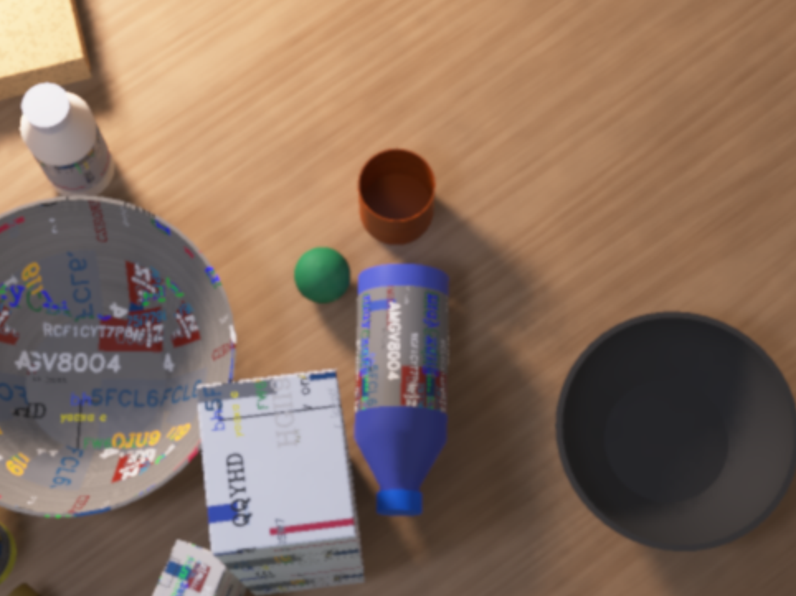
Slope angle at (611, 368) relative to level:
44 deg
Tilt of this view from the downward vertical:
17 deg
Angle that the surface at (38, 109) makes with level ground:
0 deg
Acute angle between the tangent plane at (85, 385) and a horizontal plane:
0 deg
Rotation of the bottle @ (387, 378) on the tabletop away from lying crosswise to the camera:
89 deg
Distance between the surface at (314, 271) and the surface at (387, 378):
3.8 inches
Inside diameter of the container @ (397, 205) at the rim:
2.0 inches
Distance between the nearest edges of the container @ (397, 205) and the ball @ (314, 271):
1.1 inches
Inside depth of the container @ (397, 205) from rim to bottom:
1.8 inches
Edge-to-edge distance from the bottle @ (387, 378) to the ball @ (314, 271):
0.3 inches
